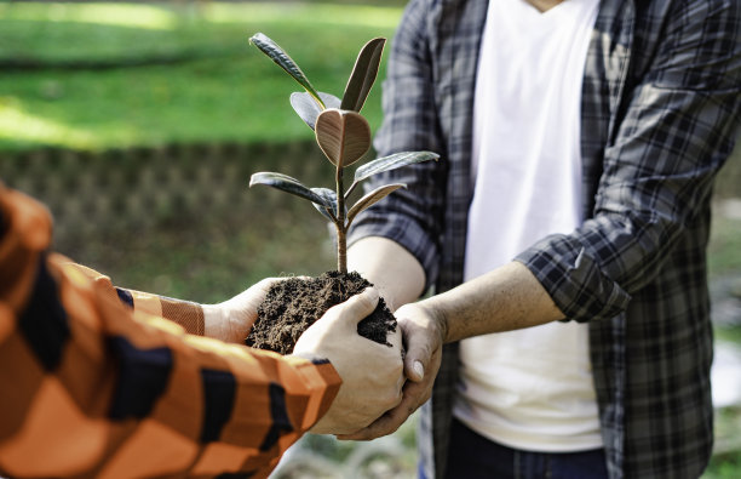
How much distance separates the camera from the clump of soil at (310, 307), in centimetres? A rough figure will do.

104 centimetres, roughly.

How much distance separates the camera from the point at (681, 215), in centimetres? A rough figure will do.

118 centimetres, roughly.

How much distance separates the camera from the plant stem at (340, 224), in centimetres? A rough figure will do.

107 centimetres, roughly.

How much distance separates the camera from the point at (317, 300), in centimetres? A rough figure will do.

104 centimetres, roughly.

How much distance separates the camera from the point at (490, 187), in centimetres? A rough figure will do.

127 centimetres, roughly.

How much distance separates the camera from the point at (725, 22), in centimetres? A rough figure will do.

116 centimetres, roughly.

